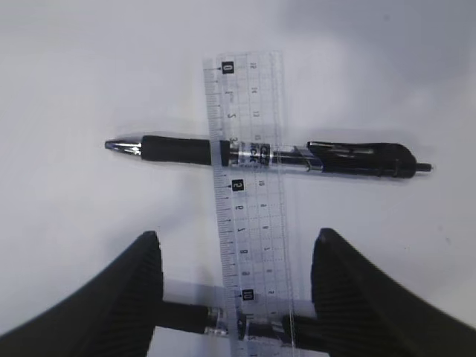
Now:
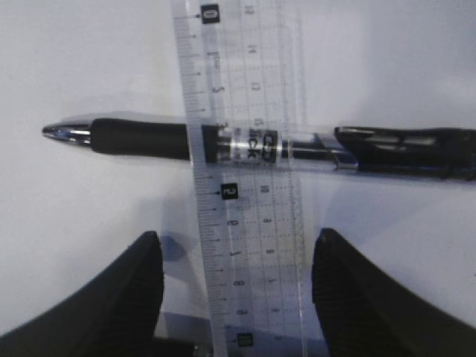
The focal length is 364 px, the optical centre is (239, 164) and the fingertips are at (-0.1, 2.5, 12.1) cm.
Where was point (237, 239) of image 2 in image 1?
[243, 219]
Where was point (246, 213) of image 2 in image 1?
[249, 200]
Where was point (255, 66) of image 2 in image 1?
[256, 101]
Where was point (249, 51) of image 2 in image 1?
[252, 91]
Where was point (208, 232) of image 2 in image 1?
[222, 214]
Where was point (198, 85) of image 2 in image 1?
[218, 112]
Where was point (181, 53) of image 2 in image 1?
[208, 92]
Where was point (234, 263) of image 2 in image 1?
[240, 237]
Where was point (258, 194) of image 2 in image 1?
[257, 187]
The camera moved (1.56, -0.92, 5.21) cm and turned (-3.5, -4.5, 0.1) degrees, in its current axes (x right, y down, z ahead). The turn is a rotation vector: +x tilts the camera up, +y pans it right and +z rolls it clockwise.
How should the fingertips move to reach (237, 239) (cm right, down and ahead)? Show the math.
Match in image 1: (243, 219)
Lens distortion: small
Corrected for the turn = (243, 219) rotated by (3.5, 4.5, -0.1) degrees = (272, 197)
Parallax in y = 197 − 239 = -42 px
Pixels from centre = 197 − 164 = 33 px
Depth = (focal length × move down − pixels from centre × move ahead) / parallax = (364 × (-0.92) − 33 × 5.21) / (-42) = (-334.88 − 171.93) / (-42) = -506.81 / (-42) = 12.1 cm
Right of the camera = (x − centre x) × depth / focal length = (237 − 239) × 12.1 / 364 = -0.1 cm
Down from the camera = (y − centre y) × depth / focal length = (239 − 164) × 12.1 / 364 = 2.5 cm
Offset = (right, down, depth) − fingertips = (-0.1, 2.5, 12.1) − (-0.1, 2.5, 12.1) = (0.0, 0.0, 0.0) cm
Between the fingers? yes
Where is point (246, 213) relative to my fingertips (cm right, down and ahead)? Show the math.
Match in image 1: (249, 200)
Lens distortion: small
Corrected for the turn = (249, 200) rotated by (3.5, 4.5, -0.1) degrees = (278, 178)
Parallax in y = 178 − 213 = -35 px
Pixels from centre = 178 − 164 = 14 px
Depth = (focal length × move down − pixels from centre × move ahead) / parallax = (364 × (-0.92) − 14 × 5.21) / (-35) = (-334.88 − 72.94) / (-35) = -407.82 / (-35) = 11.7 cm
Right of the camera = (x − centre x) × depth / focal length = (246 − 239) × 11.7 / 364 = 0.2 cm
Down from the camera = (y − centre y) × depth / focal length = (213 − 164) × 11.7 / 364 = 1.6 cm
Offset = (right, down, depth) − fingertips = (0.2, 1.6, 11.7) − (-0.1, 2.5, 12.1) = (0.3, -0.9, -0.4) cm
Between the fingers? maybe
